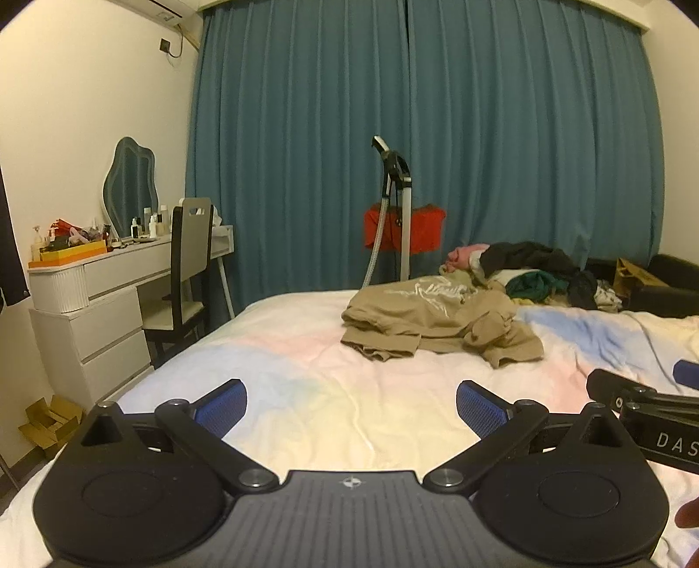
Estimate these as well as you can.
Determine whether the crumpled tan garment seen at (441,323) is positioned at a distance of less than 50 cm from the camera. Nope
